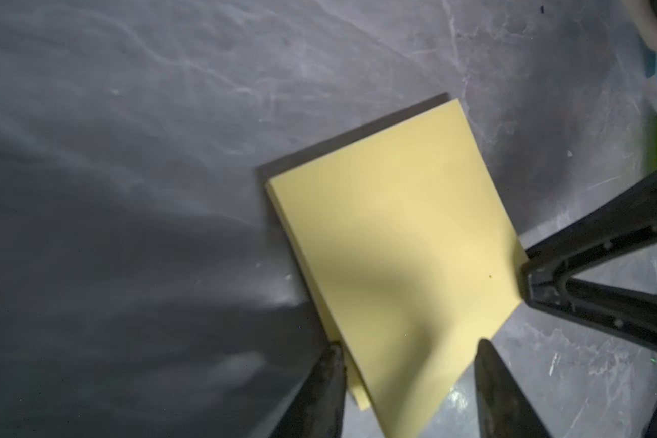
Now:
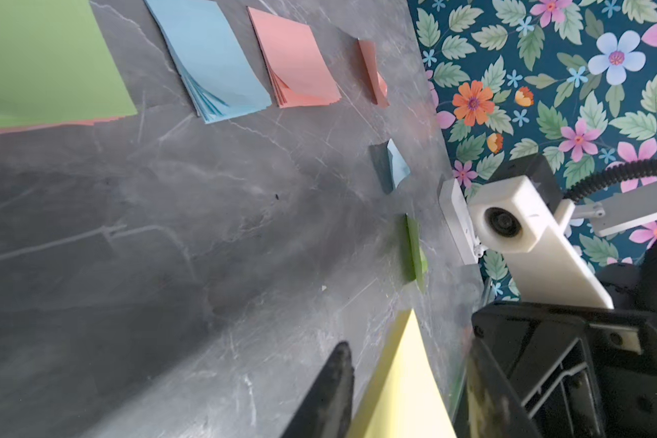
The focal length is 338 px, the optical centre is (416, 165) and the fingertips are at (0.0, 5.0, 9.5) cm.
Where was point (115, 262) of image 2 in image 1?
out of view
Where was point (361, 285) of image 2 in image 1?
[604, 175]
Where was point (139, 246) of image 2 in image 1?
out of view
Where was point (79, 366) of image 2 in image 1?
[348, 95]
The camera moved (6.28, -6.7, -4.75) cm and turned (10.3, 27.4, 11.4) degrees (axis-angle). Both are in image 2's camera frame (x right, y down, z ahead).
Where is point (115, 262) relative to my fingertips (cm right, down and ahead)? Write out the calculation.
In image 1: out of view, so can't triangulate
Depth by eye: about 15.0 cm
Right of the camera: about -13.4 cm
Down from the camera: about 4.0 cm
From the fingertips = (right, down, depth) - fingertips = (-13.4, 4.0, 15.0) - (0.0, 5.0, 9.5) = (-13.4, -1.0, 5.5) cm
Between the fingers? no
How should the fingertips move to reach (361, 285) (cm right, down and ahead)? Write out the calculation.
In image 1: (604, 175)
Lens distortion: small, but non-square pixels can throw off triangulation
Depth by eye: about 31.3 cm
Right of the camera: about -5.1 cm
Down from the camera: about 10.4 cm
From the fingertips = (right, down, depth) - fingertips = (-5.1, 10.4, 31.3) - (0.0, 5.0, 9.5) = (-5.1, 5.4, 21.8) cm
Between the fingers? no
